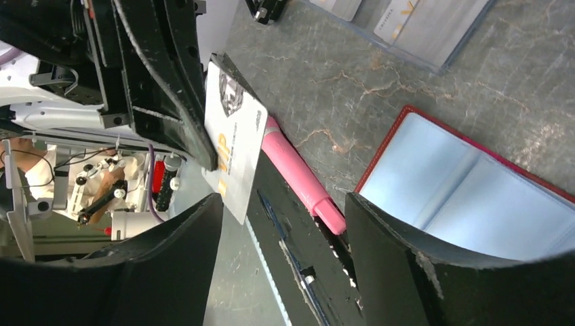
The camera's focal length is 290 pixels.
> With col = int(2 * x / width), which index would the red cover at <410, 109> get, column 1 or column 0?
column 1
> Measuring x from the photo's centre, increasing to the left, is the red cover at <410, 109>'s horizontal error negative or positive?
negative
